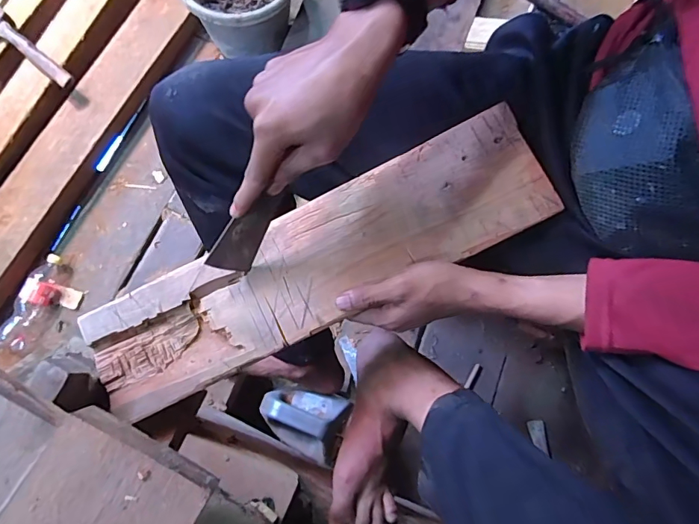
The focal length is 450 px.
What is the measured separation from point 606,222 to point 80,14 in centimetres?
117.6

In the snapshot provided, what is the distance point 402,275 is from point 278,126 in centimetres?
17.3

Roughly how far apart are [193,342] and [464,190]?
1.008 feet

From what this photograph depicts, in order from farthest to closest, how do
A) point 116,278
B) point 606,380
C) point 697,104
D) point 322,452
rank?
1. point 116,278
2. point 322,452
3. point 606,380
4. point 697,104

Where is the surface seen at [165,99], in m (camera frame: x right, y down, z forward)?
(-0.185, -0.163, 0.435)

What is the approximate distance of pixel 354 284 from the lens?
0.432 metres

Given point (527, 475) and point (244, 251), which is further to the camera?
point (244, 251)

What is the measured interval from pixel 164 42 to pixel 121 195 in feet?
1.283

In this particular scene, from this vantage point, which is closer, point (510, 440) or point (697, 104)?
point (697, 104)

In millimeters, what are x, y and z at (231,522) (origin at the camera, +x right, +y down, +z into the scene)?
(-107, 235, 396)

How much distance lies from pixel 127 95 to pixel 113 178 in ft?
0.647

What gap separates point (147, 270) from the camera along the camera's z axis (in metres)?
0.997

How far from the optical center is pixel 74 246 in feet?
3.250

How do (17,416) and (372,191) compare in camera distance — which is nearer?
(17,416)

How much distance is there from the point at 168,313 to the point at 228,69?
0.837 feet

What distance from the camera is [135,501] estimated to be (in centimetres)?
29.2

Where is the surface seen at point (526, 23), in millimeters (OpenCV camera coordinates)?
(192, -261, 504)

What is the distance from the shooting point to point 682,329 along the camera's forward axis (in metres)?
0.349

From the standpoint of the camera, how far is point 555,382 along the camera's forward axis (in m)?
1.086

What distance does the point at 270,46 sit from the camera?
109.8cm

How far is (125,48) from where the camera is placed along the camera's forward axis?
3.428ft

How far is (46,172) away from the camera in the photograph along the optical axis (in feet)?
3.100

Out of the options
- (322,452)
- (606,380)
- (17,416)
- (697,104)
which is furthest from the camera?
(322,452)
